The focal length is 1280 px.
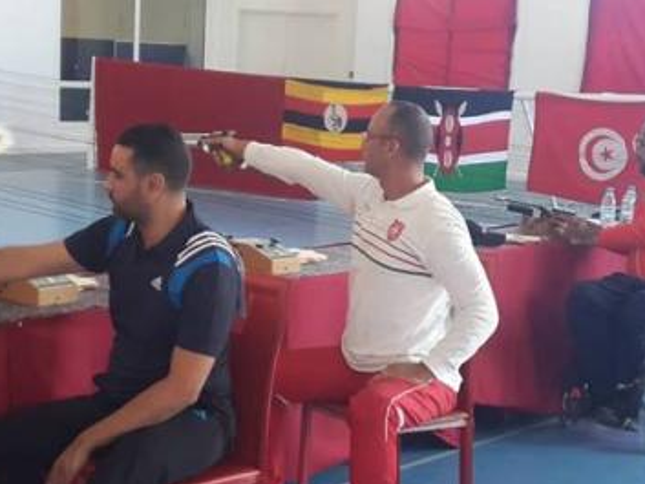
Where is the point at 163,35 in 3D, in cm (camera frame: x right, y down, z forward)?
(-181, -235, 1452)

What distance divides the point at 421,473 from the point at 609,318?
0.91 m

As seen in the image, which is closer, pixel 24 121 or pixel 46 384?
pixel 46 384

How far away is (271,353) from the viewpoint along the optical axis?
287 centimetres

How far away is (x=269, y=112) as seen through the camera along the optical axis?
32.6 ft

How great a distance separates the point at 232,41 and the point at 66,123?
2.58 metres

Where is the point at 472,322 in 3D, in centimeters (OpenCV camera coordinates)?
(37, 20, 323)

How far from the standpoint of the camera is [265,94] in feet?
32.5

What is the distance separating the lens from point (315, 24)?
14763 mm

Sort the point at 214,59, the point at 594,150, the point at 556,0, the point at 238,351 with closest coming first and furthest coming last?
the point at 238,351, the point at 594,150, the point at 556,0, the point at 214,59

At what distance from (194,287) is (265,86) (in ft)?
24.2

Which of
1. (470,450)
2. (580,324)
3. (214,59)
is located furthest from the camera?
(214,59)

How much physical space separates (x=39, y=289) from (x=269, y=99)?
6.91m

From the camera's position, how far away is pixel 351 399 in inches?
128

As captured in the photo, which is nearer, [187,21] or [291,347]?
[291,347]

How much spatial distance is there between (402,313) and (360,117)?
621cm

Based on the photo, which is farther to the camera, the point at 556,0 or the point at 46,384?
the point at 556,0

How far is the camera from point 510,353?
456 cm

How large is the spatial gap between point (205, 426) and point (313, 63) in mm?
12320

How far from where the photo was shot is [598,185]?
29.2 feet

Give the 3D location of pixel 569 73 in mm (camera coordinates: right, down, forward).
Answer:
(2390, -1633, 12644)

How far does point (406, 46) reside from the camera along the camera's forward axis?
13698 mm

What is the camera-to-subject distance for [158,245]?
2.76 metres
